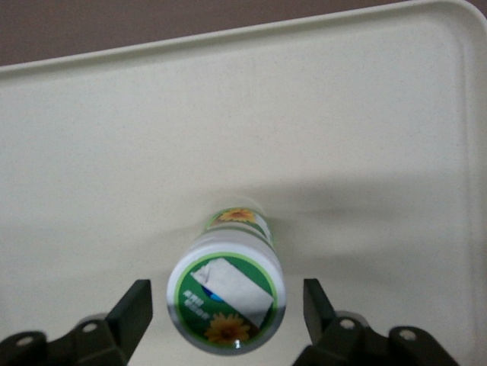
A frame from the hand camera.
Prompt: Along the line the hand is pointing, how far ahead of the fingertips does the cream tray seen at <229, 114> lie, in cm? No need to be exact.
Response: 6cm

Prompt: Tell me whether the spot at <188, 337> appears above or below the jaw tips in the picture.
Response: below

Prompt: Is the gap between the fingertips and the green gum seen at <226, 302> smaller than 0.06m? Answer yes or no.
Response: yes

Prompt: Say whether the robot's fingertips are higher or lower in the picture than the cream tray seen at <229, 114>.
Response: lower

